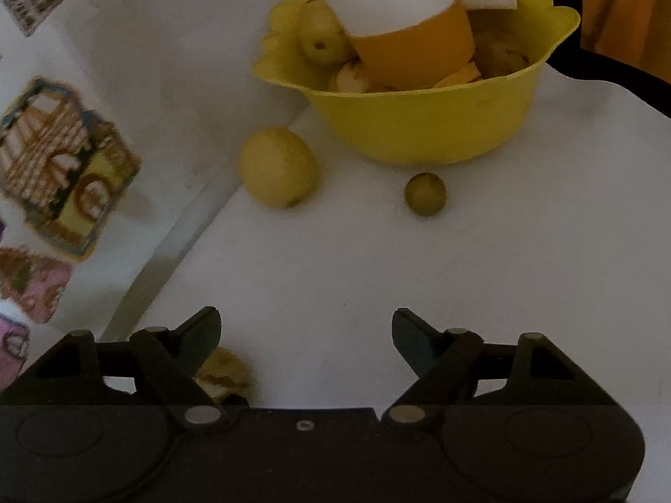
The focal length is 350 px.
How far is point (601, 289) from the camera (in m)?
0.145
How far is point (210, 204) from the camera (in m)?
0.272
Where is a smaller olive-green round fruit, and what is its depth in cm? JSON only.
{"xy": [323, 38], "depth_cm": 21.9}
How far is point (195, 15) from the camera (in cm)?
20.1
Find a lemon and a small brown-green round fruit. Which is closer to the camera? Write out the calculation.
Lemon: at (279, 171), depth ≈ 23.1 cm
Small brown-green round fruit: at (424, 190), depth ≈ 20.4 cm
Comparison: 20.4 < 23.1
Closer to the camera: small brown-green round fruit
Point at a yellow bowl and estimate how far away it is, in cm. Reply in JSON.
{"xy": [450, 125], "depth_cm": 17.1}
